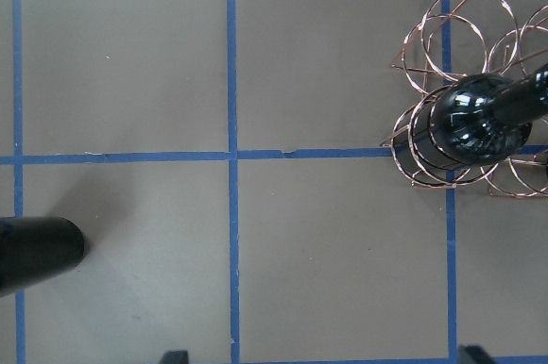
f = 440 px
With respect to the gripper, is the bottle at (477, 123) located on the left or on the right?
right
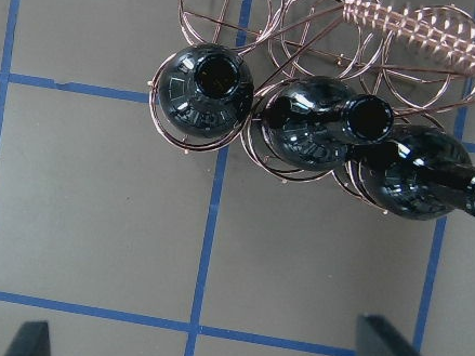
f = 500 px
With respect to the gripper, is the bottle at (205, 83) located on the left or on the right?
right
